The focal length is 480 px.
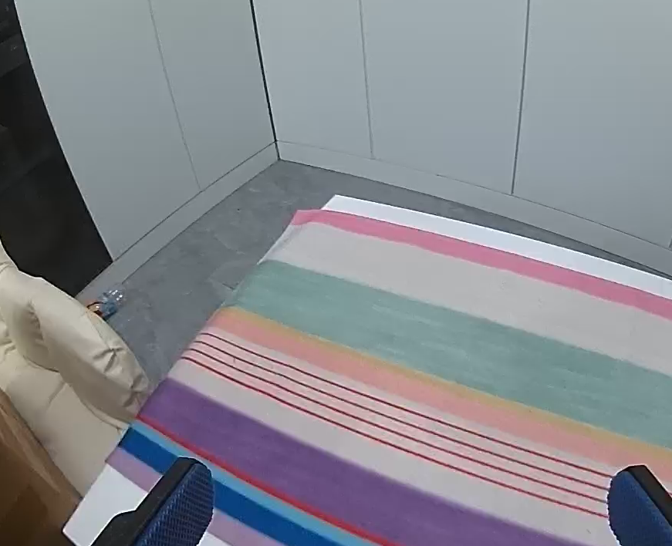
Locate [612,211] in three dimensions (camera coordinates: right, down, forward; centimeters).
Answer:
(71.8, -18.1, 109.4)

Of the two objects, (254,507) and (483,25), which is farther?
(483,25)

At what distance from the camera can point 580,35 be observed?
0.881 m

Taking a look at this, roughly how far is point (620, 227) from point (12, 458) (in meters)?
1.327

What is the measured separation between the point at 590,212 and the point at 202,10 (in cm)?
127.3

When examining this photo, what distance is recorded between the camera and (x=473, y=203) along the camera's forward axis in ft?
4.498

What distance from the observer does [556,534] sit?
0.954 feet

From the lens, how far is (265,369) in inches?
18.01

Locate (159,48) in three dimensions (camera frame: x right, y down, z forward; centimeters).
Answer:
(-52.3, -65.0, 119.5)

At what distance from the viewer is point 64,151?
42.39 inches

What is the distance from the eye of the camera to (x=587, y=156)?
1055mm

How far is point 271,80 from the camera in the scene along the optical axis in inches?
61.44

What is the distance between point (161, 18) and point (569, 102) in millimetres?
1115

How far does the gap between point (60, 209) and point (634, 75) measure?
56.98 inches

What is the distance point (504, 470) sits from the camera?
34.1 cm

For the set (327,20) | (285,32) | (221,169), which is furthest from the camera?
(221,169)

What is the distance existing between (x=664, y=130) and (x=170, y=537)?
46.59 inches

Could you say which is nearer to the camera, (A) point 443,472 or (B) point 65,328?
(A) point 443,472

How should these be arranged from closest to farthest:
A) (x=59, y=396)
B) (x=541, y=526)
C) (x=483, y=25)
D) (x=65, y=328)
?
(x=541, y=526) < (x=65, y=328) < (x=59, y=396) < (x=483, y=25)

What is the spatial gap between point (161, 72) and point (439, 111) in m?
0.804

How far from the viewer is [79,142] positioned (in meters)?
1.105

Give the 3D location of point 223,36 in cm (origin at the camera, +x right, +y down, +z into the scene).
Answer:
(-37.9, -75.6, 135.9)

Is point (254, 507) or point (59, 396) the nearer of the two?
point (254, 507)
